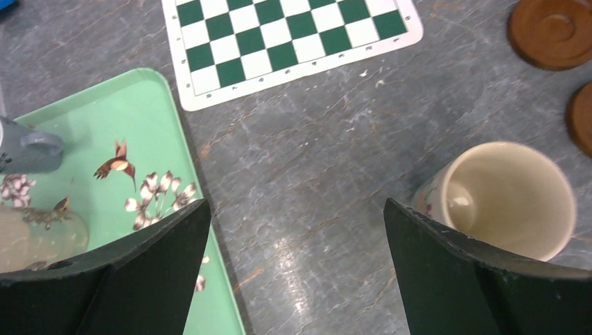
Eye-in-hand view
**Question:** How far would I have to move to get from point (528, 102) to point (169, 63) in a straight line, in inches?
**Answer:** It comes to 18.6 in.

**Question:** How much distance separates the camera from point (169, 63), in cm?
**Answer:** I'd estimate 42.5 cm.

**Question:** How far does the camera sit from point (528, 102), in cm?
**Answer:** 36.4 cm from the camera.

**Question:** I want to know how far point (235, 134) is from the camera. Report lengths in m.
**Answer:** Depth: 0.397 m.

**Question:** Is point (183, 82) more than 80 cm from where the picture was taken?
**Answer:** No.

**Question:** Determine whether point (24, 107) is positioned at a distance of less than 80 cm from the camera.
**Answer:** Yes.

